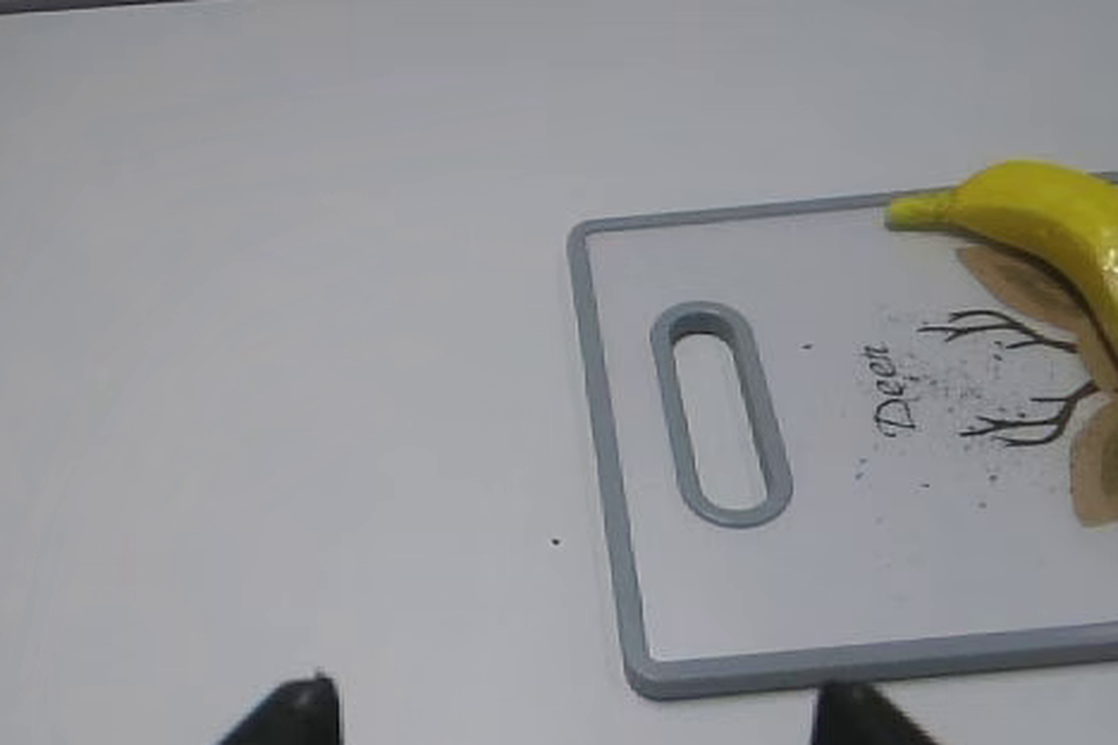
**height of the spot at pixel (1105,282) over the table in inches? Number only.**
1.1

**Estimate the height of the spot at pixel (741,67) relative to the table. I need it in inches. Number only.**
0.0

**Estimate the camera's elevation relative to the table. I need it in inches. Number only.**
13.4

